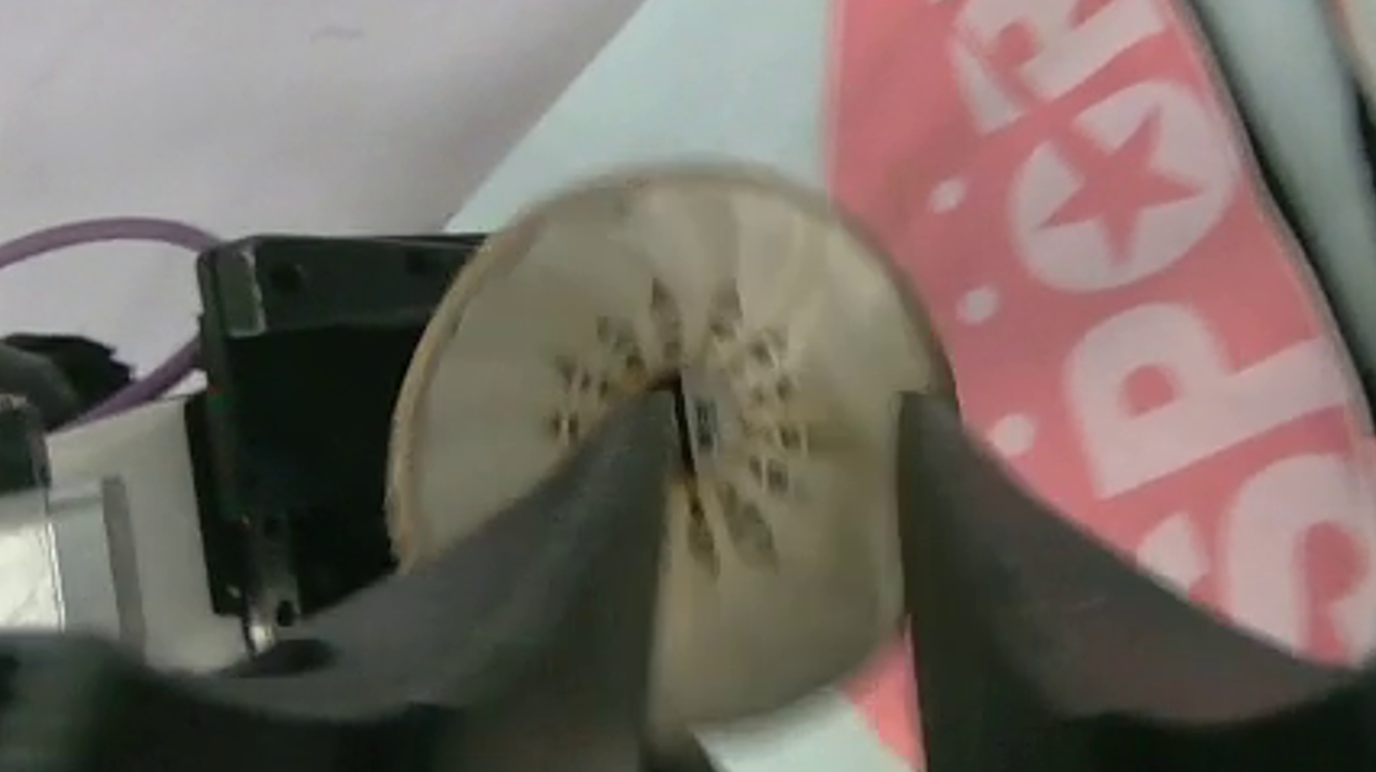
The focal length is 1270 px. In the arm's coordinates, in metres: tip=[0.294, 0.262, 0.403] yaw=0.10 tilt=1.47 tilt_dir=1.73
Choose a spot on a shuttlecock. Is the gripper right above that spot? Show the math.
Shuttlecock: pixel (747, 302)
Going straight down, the gripper lands at: (801, 431)
Error right in the image ≈ -0.004 m
Error up in the image ≈ 0.017 m
Image right, in the arm's axes = (cos(yaw), sin(yaw)) = (cos(0.10), sin(0.10)) = (0.995, 0.100)
Image up, in the arm's axes = (-sin(yaw), cos(yaw)) = (-0.100, 0.995)
Move = error right × image right + error up × image up = -0.004 × (0.995, 0.100) + 0.017 × (-0.100, 0.995) = (-0.006, 0.017) m
Target = tip + move = (0.294, 0.262) + (-0.006, 0.017) = (0.288, 0.279) m
Distance to move = √((-0.006)² + 0.017²) = 0.018 m
Lined up (within 0.02 m)? 0.018 < 0.02, so yes
